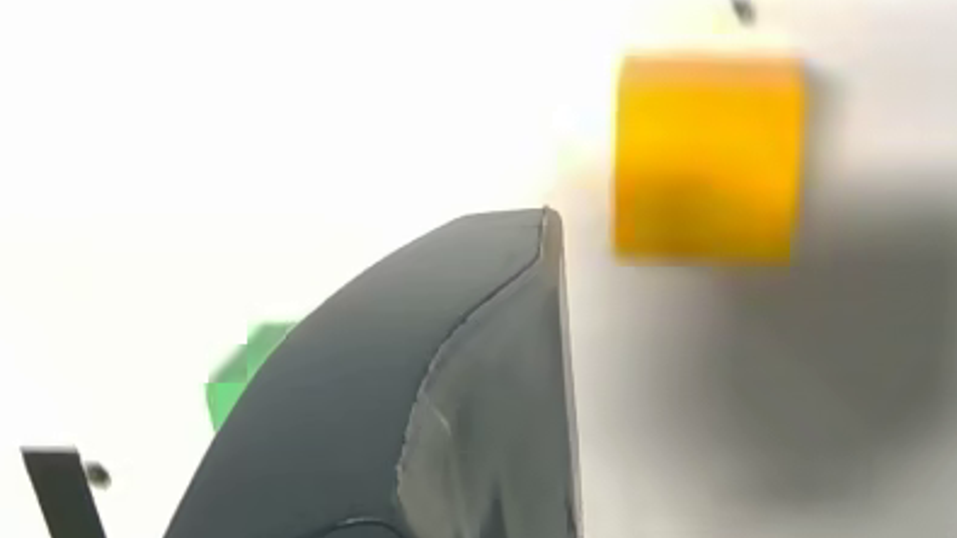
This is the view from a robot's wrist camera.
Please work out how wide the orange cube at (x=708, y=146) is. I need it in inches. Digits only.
1.5

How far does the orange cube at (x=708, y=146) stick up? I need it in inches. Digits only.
1.6

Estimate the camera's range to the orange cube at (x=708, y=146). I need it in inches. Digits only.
7.9

